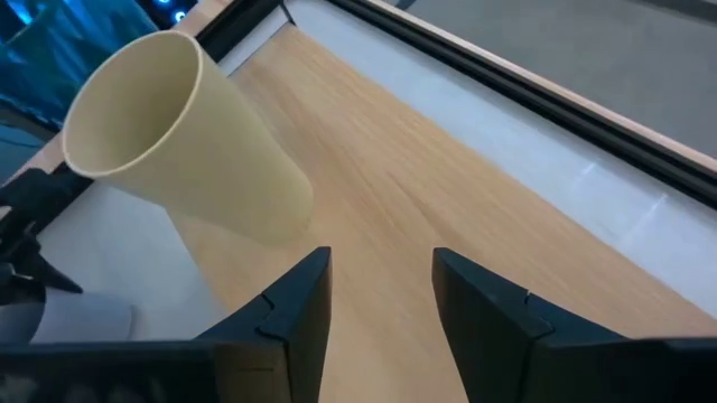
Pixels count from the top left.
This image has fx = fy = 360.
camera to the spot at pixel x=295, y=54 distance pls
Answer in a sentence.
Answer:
The camera is separated from the spot at pixel x=295, y=54 by 32.6 centimetres.
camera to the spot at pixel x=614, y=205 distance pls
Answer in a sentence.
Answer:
The camera is separated from the spot at pixel x=614, y=205 by 33.6 centimetres.
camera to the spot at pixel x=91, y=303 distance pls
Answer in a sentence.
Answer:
The camera is separated from the spot at pixel x=91, y=303 by 40.7 centimetres.
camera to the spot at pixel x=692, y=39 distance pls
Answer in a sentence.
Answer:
The camera is separated from the spot at pixel x=692, y=39 by 129.5 centimetres.
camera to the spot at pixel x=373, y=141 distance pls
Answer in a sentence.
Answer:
The camera is separated from the spot at pixel x=373, y=141 by 26.4 centimetres.
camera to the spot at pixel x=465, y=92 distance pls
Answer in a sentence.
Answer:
The camera is separated from the spot at pixel x=465, y=92 by 43.6 centimetres.
